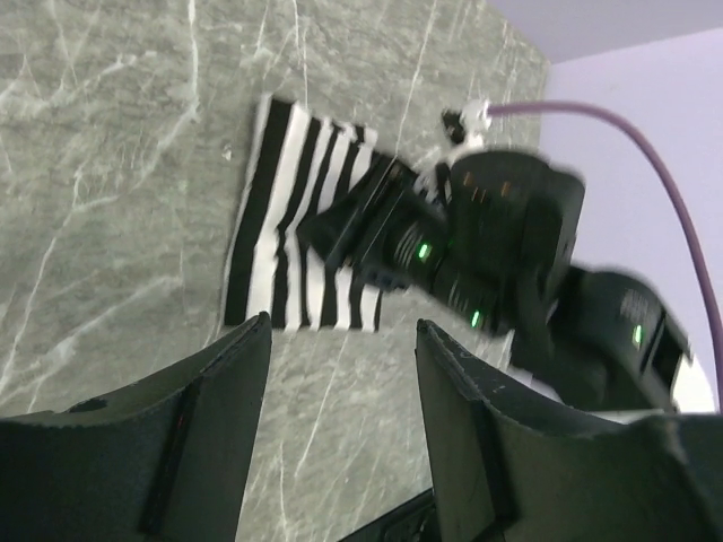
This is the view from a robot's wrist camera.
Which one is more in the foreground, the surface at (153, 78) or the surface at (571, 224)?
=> The surface at (571, 224).
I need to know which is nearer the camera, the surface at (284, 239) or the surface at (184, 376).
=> The surface at (184, 376).
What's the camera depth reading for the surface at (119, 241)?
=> About 312mm.
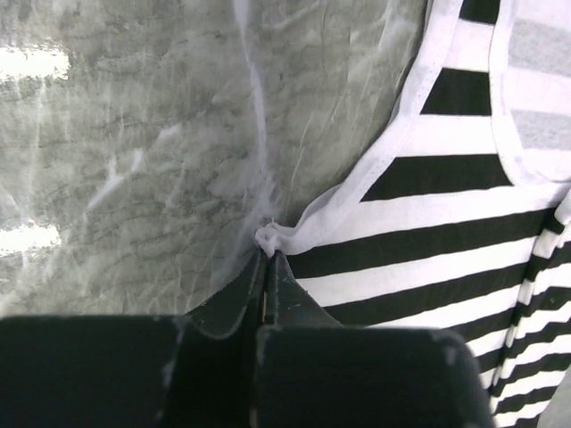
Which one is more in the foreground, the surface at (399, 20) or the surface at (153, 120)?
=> The surface at (153, 120).
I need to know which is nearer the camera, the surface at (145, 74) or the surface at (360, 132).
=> The surface at (145, 74).
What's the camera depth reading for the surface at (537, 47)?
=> About 167mm.
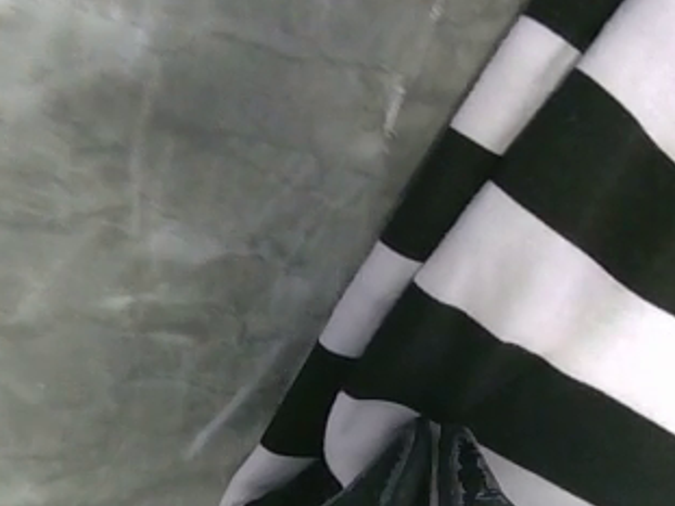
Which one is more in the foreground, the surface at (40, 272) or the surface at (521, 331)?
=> The surface at (40, 272).
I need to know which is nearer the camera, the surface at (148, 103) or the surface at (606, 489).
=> The surface at (148, 103).
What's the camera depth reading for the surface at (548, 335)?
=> About 141mm.
